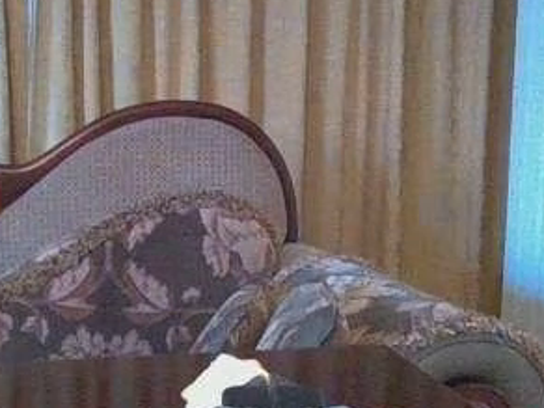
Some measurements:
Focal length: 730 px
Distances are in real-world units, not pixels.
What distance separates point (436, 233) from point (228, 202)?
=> ~1.21 meters
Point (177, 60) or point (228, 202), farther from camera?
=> point (177, 60)
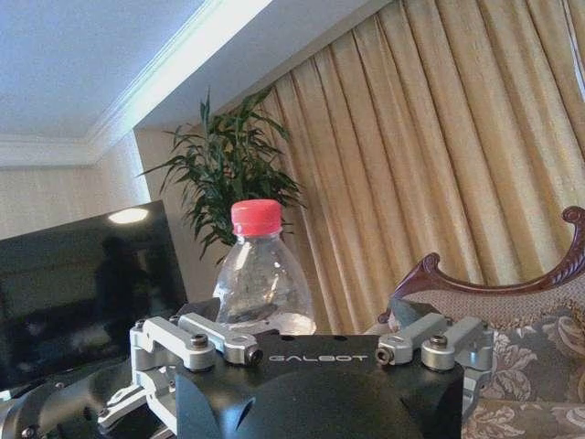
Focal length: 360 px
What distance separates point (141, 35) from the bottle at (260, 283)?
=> ~2.26 meters
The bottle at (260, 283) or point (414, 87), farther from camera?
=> point (414, 87)
